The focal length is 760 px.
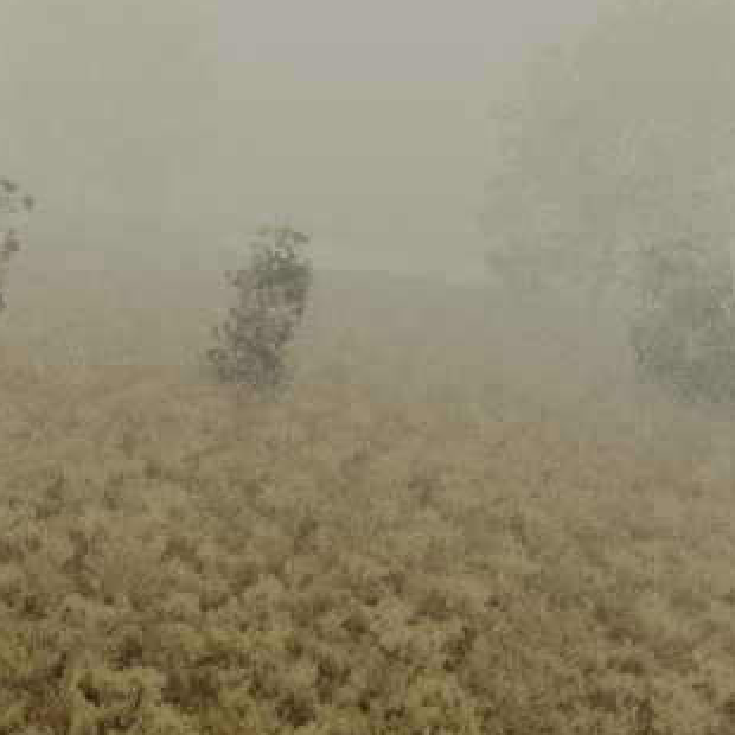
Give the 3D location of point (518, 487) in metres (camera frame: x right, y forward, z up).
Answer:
(2.22, 12.33, -1.81)

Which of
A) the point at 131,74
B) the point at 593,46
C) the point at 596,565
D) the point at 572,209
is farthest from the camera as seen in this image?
the point at 131,74

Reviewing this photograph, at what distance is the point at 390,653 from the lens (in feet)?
25.3

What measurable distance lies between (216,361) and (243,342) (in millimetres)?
835

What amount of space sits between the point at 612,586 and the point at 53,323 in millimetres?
12645

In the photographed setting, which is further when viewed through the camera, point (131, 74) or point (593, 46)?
point (131, 74)

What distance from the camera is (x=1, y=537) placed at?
8257 mm

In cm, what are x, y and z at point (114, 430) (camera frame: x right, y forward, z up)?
(-418, 1203, -102)

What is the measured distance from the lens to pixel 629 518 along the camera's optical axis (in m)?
12.9

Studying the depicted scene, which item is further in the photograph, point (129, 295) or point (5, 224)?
point (5, 224)

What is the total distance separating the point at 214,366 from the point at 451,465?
575cm

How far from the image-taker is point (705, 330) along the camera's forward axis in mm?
20778

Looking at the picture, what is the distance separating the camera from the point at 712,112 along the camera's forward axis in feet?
97.9

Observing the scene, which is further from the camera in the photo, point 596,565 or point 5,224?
point 5,224

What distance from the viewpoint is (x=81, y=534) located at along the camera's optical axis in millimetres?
8984

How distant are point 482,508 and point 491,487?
0.36m

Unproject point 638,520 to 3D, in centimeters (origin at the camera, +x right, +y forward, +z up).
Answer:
(412, 1280, -235)

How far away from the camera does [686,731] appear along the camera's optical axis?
7.40 meters

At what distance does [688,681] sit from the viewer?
831 cm

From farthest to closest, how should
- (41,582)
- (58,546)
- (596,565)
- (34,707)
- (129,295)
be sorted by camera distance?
(129,295) → (596,565) → (58,546) → (41,582) → (34,707)
